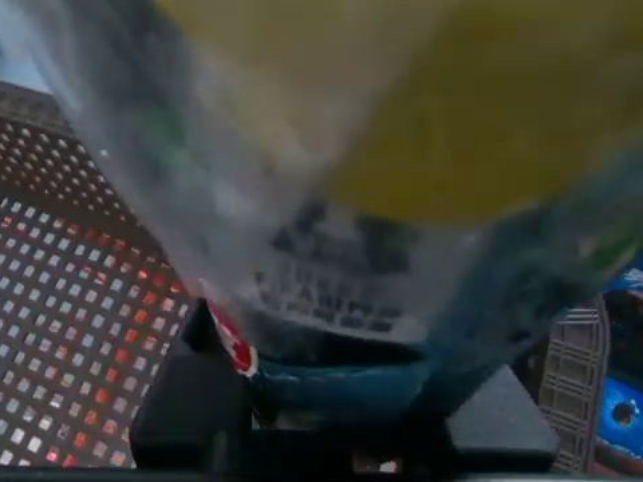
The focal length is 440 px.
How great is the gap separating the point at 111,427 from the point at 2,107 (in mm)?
164

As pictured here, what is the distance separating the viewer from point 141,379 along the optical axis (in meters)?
0.220

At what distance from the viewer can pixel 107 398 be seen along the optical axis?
0.216 m

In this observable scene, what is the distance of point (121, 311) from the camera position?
23.0cm

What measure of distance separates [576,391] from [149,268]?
20.3 cm

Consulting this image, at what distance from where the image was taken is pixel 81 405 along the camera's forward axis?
8.46 inches

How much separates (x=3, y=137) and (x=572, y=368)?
26.5 cm

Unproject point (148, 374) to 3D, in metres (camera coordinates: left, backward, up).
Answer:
(0.091, -0.222, -0.070)

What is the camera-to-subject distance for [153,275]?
23.8 cm

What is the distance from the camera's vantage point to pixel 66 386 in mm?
218

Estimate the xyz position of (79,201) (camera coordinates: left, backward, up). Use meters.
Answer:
(0.133, -0.232, 0.022)

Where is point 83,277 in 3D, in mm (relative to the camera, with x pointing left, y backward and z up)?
(134, -237, -21)

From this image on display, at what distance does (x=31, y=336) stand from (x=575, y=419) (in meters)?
0.254

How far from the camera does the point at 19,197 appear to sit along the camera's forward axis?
24.9cm

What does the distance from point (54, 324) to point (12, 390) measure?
0.039 metres

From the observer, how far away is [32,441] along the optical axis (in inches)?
8.26

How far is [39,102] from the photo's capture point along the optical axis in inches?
7.62
